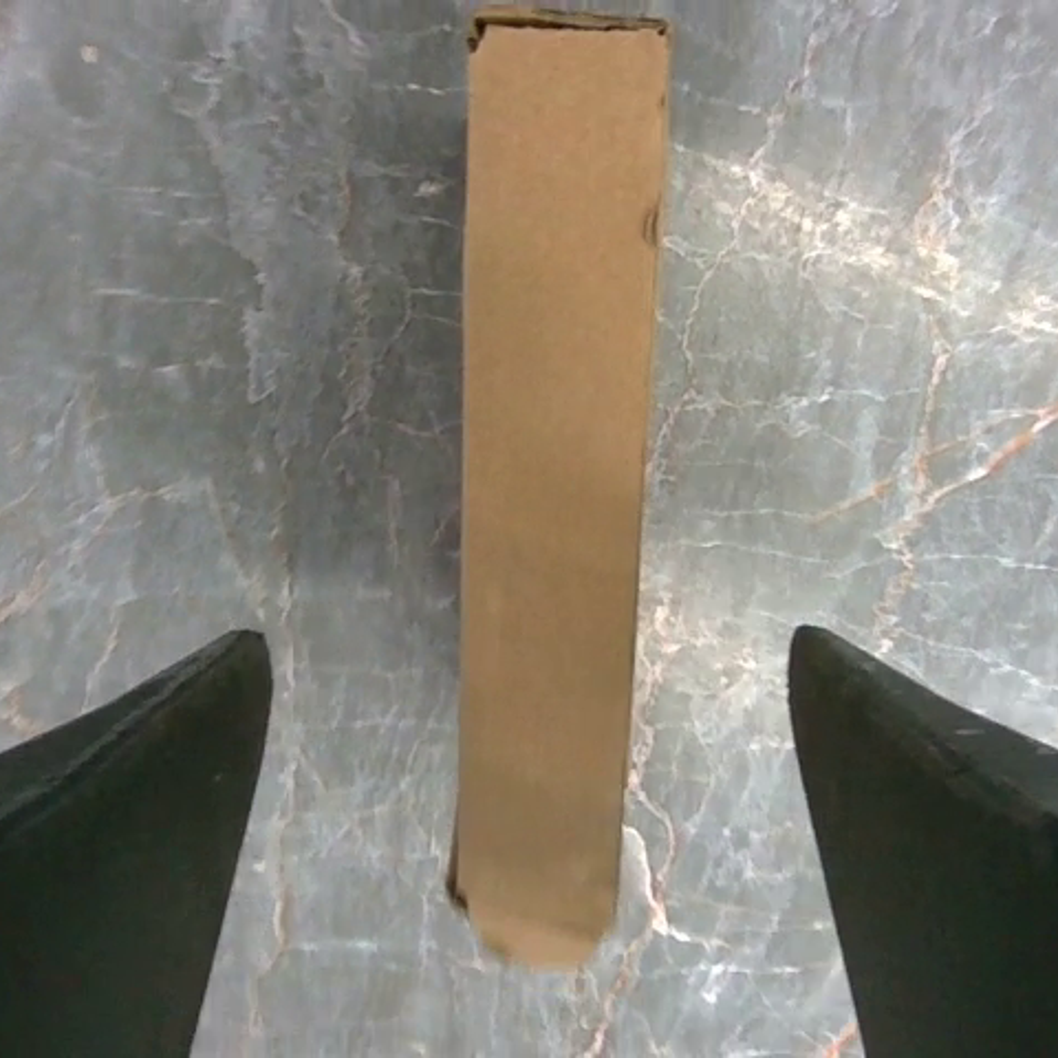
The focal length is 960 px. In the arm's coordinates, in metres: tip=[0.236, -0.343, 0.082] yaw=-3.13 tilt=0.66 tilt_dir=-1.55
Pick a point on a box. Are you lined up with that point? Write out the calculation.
Box: pixel (571, 71)
Going straight down, the gripper lands at: (524, 650)
Gap right in the picture: about 0.006 m
Gap up in the picture: about 0.082 m
Picture right, in the arm's axes = (cos(yaw), sin(yaw)) = (cos(-3.13), sin(-3.13)) = (-1.000, -0.012)
Picture up, in the arm's axes = (-sin(yaw), cos(yaw)) = (0.012, -1.000)
Move = gap right * picture right + gap up * picture up = 0.006 * (-1.000, -0.012) + 0.082 * (0.012, -1.000) = (-0.005, -0.082) m
Target = tip + move = (0.236, -0.343) + (-0.005, -0.082) = (0.231, -0.425) m
Length of the move = sqrt((-0.005)^2 + (-0.082)^2) = 0.082 m
Lined up (within 0.02 m)? 0.082 >= 0.02, so no
